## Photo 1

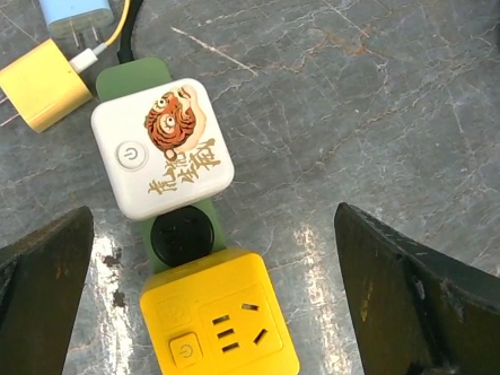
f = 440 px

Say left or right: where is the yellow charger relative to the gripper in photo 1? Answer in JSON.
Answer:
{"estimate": "left"}
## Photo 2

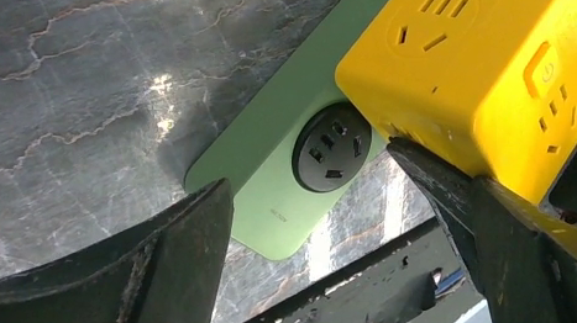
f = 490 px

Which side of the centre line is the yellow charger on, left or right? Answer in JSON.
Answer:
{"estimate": "right"}
